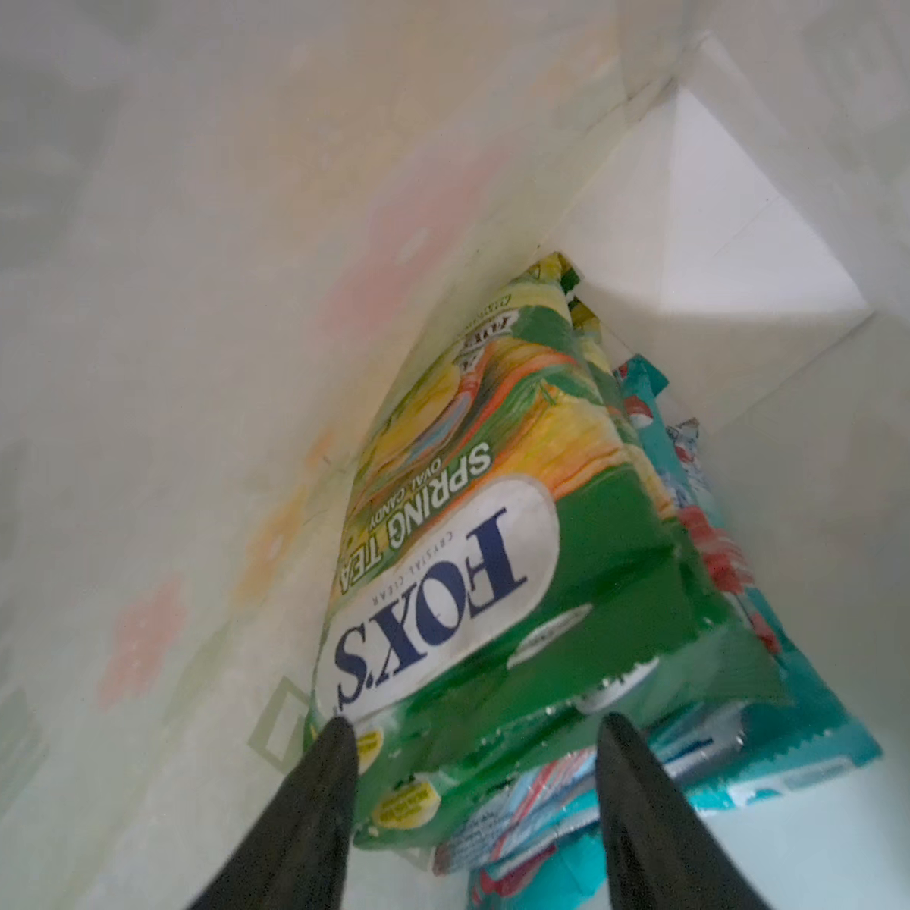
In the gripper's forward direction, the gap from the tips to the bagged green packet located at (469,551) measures 6.2 centimetres.
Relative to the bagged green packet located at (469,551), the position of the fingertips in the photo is lower.
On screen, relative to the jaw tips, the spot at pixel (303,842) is lower.
